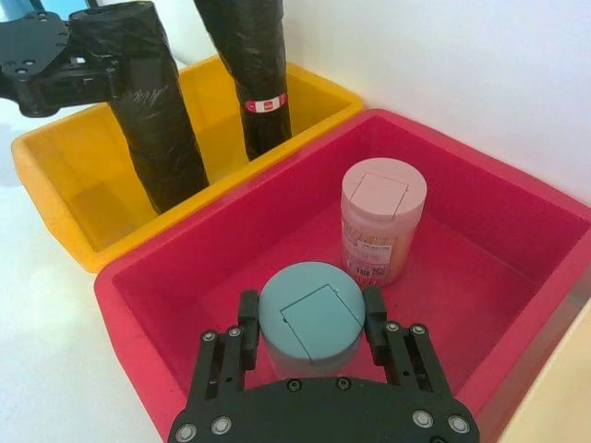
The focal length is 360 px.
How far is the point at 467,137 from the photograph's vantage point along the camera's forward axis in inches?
10.08

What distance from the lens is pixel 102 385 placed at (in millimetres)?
235

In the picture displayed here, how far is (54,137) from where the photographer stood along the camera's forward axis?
30.3 cm

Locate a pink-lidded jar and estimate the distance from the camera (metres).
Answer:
(380, 217), 0.201 metres

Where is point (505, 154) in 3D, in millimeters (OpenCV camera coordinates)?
(140, -45, 241)

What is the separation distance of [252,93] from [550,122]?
0.666ft

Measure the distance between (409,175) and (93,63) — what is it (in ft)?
0.635

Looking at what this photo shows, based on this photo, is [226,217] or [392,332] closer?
[392,332]

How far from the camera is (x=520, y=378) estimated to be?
212 mm

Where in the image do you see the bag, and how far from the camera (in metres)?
(143, 111), 0.233 metres

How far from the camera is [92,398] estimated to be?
0.757 feet

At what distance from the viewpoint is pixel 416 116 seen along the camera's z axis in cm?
27.9

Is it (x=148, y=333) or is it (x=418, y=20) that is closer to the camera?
(x=148, y=333)

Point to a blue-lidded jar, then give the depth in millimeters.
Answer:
(309,309), 156 millimeters

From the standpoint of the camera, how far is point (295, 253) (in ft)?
0.927

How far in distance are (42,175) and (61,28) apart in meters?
0.101

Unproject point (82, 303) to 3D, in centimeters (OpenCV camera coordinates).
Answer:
(-16.2, 6.2, 27.2)

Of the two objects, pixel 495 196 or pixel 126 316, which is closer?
pixel 126 316

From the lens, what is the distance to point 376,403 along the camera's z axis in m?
0.095

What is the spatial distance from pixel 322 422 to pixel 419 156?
8.87 inches
